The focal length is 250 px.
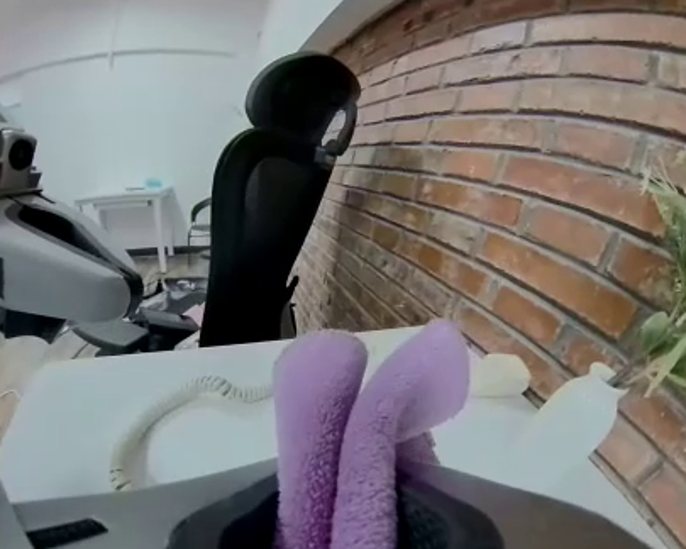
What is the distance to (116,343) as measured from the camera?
0.401 m

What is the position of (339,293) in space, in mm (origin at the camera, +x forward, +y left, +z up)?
(831, 11, -62)

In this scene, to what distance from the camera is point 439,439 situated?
0.673 ft

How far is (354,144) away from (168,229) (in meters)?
2.588

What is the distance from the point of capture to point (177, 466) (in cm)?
14.0

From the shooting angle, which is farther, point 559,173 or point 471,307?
point 471,307

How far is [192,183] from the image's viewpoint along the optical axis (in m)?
2.450

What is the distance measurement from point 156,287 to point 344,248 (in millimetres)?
1642

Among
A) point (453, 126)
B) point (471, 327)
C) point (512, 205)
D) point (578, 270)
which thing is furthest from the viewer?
point (453, 126)

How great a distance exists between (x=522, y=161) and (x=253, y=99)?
1.320 feet

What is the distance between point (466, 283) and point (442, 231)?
109 millimetres

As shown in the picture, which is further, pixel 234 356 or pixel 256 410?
pixel 234 356

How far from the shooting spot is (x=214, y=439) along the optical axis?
0.172 m

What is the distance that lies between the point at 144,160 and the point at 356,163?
8.677 ft

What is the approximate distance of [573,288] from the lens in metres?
0.249

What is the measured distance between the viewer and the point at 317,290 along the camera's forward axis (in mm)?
1011

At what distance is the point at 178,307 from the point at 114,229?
7.984 ft

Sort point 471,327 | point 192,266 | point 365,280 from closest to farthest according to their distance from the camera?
1. point 471,327
2. point 365,280
3. point 192,266

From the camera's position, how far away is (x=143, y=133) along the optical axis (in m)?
2.099

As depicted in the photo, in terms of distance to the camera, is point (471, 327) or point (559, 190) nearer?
point (559, 190)

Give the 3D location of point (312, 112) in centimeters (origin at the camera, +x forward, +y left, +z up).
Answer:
(47.5, 5.8, 31.8)

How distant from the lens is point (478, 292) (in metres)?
0.376

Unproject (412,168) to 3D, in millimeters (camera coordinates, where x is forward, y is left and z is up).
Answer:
(527, -144, 226)
